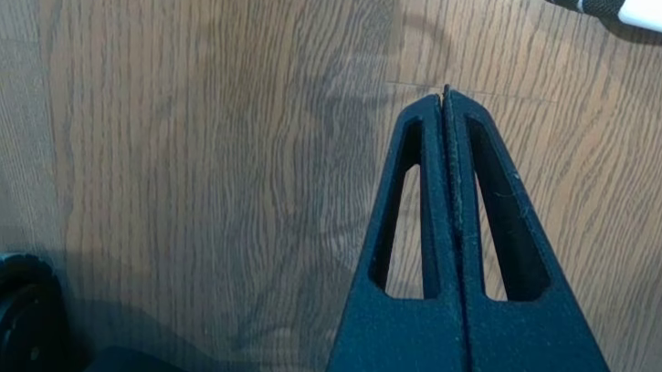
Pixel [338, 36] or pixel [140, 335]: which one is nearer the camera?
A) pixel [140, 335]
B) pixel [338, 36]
B
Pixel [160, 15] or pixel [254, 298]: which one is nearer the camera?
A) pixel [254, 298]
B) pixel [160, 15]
B
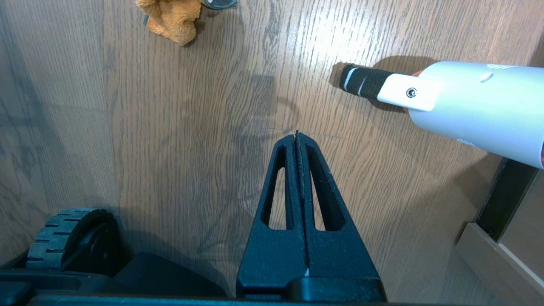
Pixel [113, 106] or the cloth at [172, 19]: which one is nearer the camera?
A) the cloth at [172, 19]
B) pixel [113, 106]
A
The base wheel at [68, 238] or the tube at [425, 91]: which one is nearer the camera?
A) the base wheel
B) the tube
B
